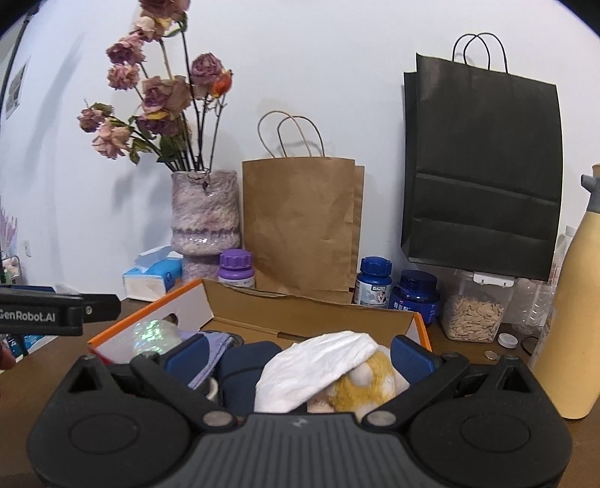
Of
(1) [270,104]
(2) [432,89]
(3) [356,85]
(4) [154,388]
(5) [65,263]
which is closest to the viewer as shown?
(4) [154,388]

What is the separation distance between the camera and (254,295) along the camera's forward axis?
0.401m

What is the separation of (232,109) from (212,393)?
51.6 cm

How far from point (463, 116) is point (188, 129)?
431mm

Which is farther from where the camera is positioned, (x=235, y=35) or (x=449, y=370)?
(x=235, y=35)

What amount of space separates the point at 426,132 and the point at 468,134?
0.064m

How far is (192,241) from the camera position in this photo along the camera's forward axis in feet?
1.468

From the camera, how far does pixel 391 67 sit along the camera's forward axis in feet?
1.276

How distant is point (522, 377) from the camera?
0.065 metres

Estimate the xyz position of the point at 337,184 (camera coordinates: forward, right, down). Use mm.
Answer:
(419, 57, -136)

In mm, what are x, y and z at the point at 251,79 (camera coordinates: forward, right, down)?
(459, -101, -387)

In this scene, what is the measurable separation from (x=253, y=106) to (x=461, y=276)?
485mm

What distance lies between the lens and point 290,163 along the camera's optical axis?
42.7cm

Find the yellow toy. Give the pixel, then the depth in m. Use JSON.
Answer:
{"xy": [360, 390], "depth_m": 0.202}

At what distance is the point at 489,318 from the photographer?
0.373 m

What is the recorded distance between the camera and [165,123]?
1.096ft

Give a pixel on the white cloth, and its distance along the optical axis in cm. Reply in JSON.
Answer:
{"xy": [318, 360], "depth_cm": 21.4}

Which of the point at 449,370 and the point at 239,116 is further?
the point at 239,116

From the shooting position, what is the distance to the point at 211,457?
0.042 metres
